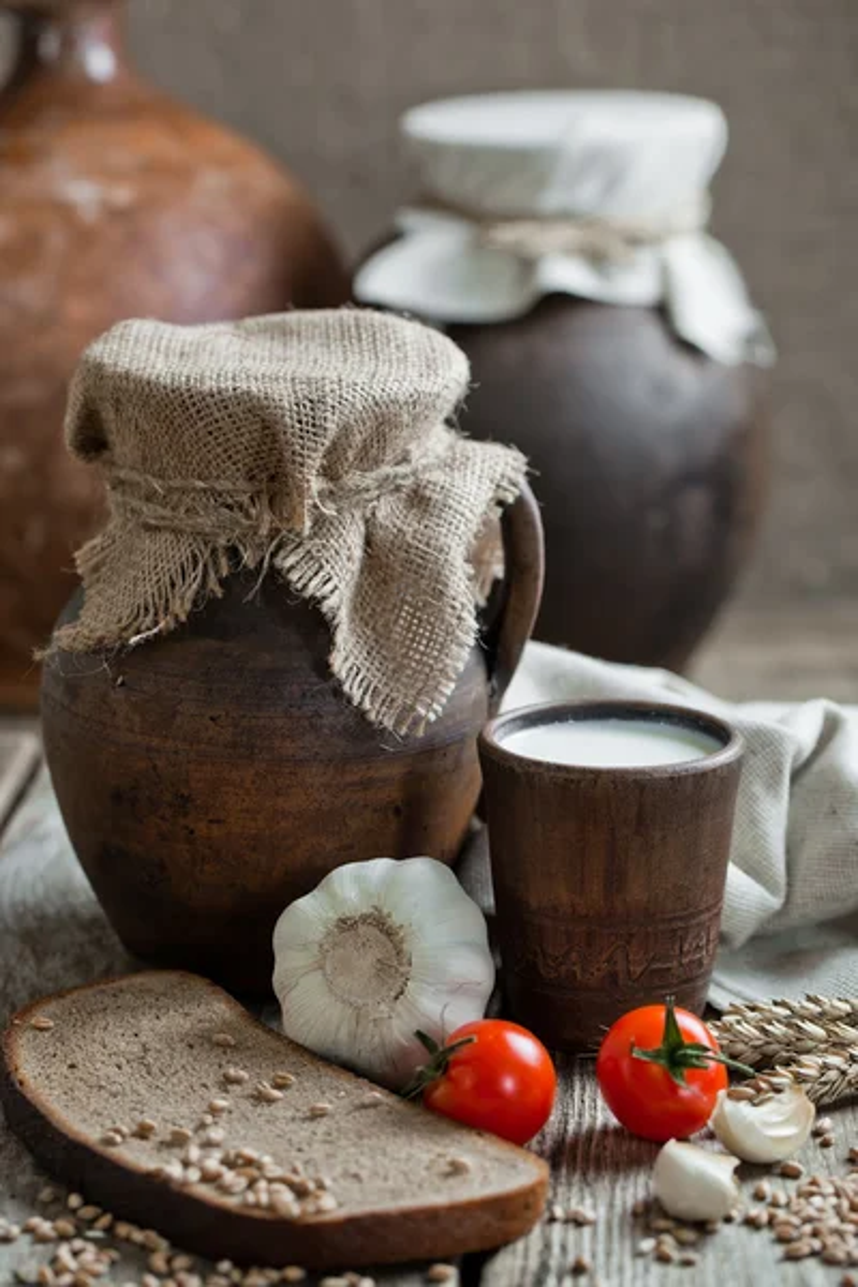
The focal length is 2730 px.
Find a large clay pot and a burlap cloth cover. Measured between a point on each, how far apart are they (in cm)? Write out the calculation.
Large clay pot: pixel (258, 768), depth: about 76.9 cm
Burlap cloth cover: pixel (292, 490), depth: about 75.8 cm
Offset across the image: about 7.9 cm
Depth offset = 76.9 - 75.8 = 1.1 cm
Total distance = sqrt(offset across the image^2 + depth offset^2) = sqrt(7.9^2 + 1.1^2) = 8.0 cm
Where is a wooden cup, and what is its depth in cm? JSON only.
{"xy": [608, 869], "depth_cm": 74.8}
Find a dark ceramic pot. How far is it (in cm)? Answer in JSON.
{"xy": [625, 468], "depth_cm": 112.5}
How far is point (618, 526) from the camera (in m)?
1.130
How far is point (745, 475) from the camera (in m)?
1.173
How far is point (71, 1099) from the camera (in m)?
0.726
